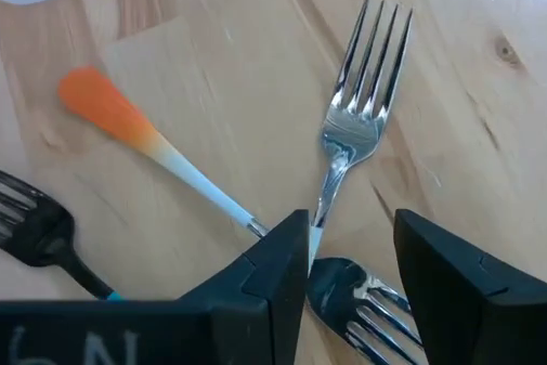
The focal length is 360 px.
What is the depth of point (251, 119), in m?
0.155
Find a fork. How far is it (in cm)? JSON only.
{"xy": [353, 128], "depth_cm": 15.3}
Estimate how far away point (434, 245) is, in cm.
8.1
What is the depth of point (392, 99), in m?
0.156
